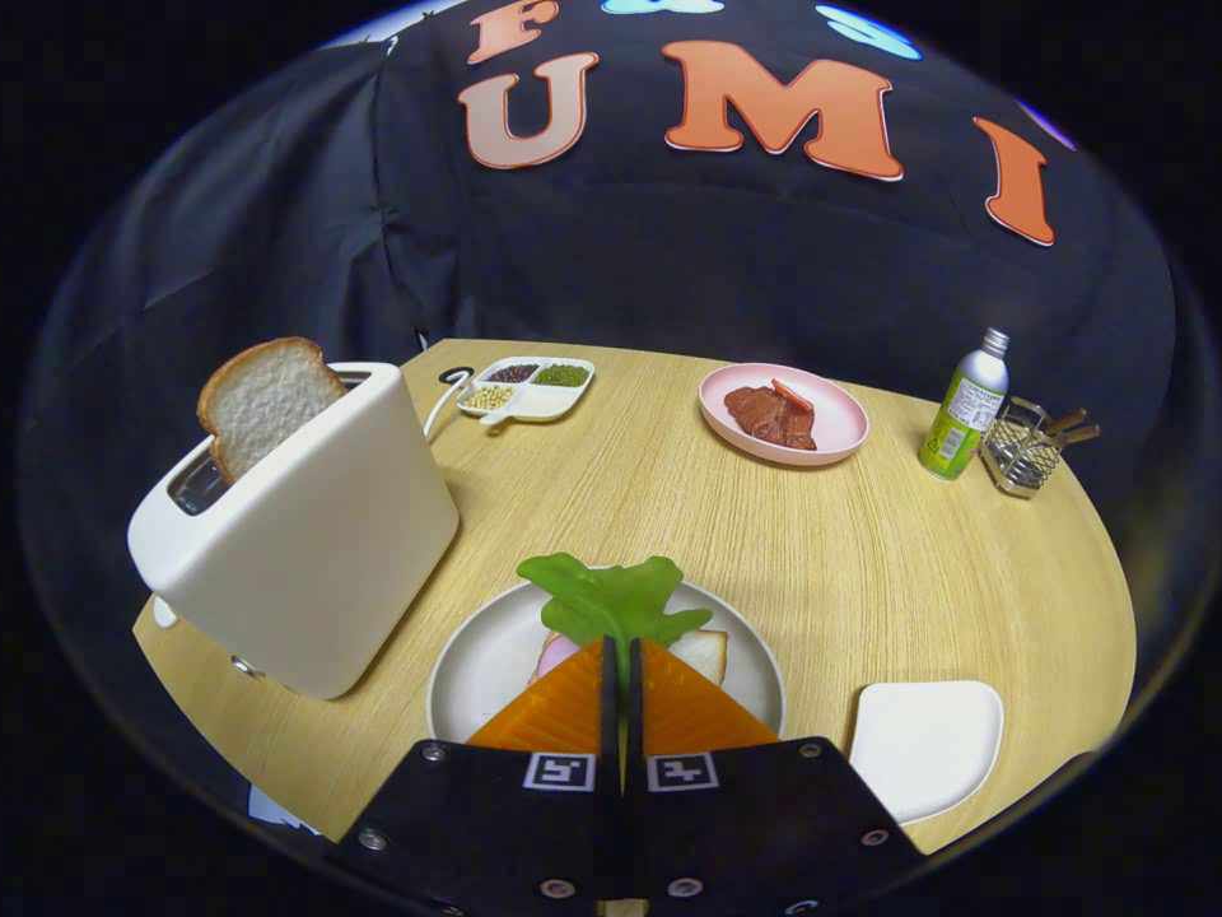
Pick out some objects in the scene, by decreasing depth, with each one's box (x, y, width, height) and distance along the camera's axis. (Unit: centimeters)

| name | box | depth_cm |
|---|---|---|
| white divided plate | [456, 357, 138, 63] | 48.9 |
| pink plate | [699, 363, 170, 103] | 45.9 |
| brown meat | [724, 387, 91, 63] | 43.4 |
| green bottle | [919, 329, 90, 151] | 32.6 |
| white divided plate | [426, 581, 359, 162] | 22.7 |
| bread slice | [528, 630, 200, 56] | 22.2 |

